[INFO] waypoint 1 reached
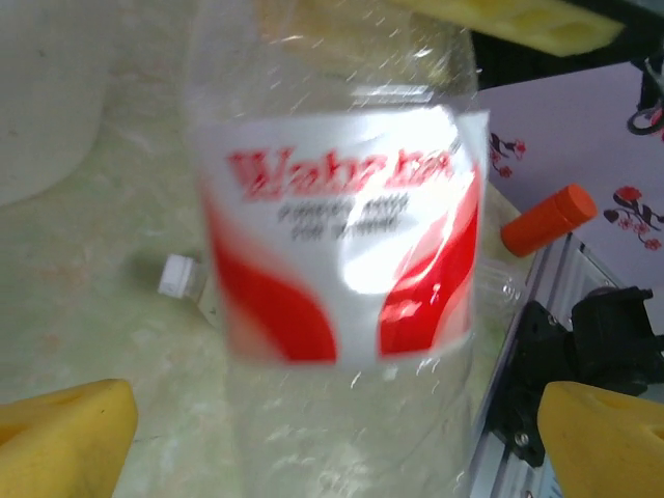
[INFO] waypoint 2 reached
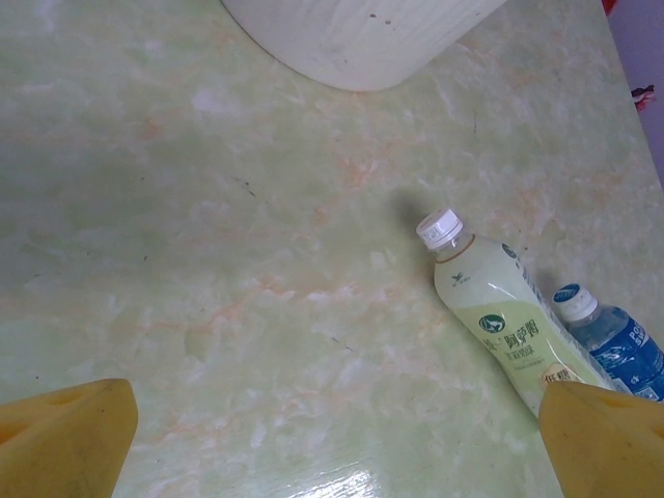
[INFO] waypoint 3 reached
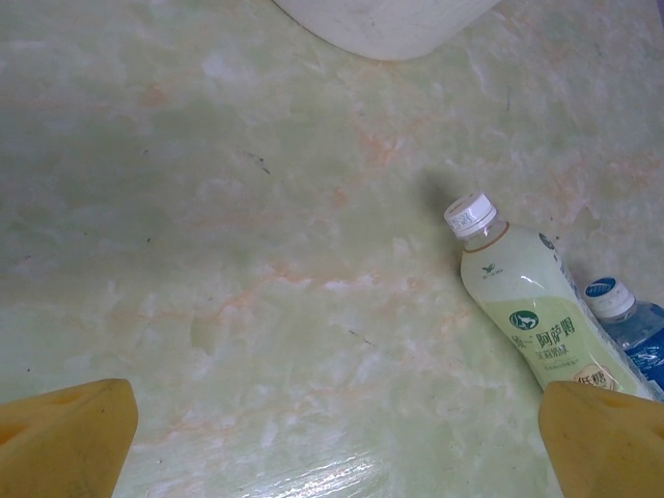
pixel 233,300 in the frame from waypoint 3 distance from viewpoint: 22.3cm
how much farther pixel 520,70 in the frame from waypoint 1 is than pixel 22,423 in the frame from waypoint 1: 5.9cm
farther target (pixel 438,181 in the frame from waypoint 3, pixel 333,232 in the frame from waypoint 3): Pixel 438,181 in the frame from waypoint 3
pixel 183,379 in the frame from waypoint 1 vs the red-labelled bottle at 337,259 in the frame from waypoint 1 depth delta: 22.3cm
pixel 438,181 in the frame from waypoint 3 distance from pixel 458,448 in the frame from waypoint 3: 19.1cm
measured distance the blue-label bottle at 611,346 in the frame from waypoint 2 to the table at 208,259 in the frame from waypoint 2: 33.7cm
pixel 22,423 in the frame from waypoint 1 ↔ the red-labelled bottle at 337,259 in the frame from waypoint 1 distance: 6.2cm
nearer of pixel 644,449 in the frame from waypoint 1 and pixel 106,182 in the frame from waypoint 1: Pixel 644,449 in the frame from waypoint 1
